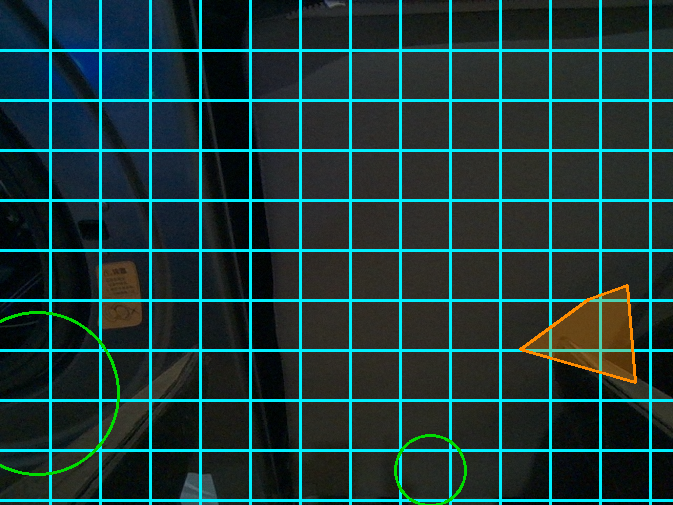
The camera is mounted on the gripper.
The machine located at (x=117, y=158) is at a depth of 26cm.
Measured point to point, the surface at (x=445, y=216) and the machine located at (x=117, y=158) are 22cm apart.
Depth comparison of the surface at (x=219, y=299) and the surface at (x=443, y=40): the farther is the surface at (x=219, y=299).
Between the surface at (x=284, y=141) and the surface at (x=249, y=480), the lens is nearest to the surface at (x=284, y=141).
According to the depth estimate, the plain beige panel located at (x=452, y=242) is 32cm from the camera.
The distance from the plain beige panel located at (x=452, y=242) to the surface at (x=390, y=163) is 8cm.
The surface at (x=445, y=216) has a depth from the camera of 31cm.
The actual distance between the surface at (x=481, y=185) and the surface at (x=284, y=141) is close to 14cm.
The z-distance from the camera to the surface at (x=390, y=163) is 28cm.
